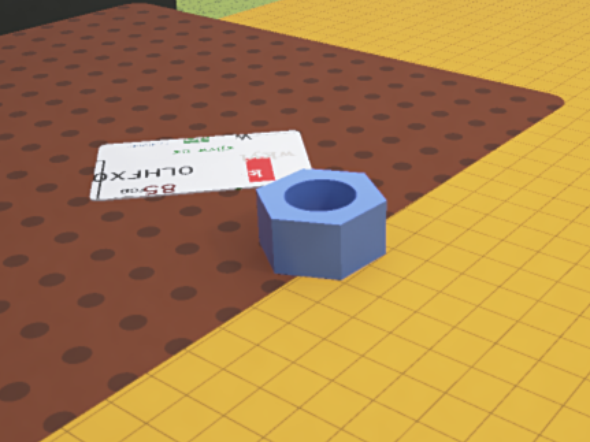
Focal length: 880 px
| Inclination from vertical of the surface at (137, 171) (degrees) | 90 deg |
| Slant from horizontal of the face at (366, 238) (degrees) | 90 deg |
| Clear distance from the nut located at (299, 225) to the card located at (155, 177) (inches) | 1 inch |
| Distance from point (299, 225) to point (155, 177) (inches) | 4 inches |
